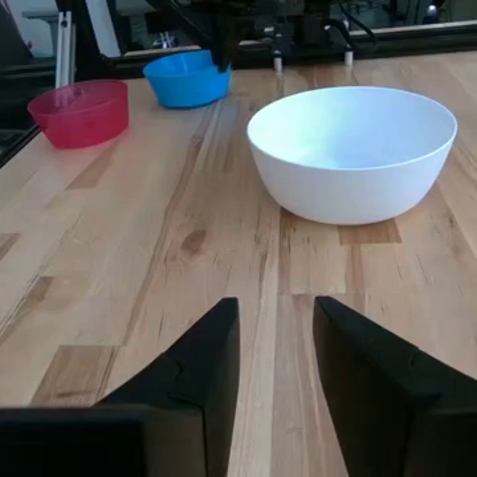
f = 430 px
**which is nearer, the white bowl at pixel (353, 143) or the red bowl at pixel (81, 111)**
The white bowl.

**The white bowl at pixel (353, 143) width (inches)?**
Roughly 5.3 inches.

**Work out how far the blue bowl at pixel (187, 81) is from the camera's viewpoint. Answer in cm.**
Roughly 53.6 centimetres.

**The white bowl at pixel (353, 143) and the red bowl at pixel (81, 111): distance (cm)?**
Roughly 29.9 centimetres.

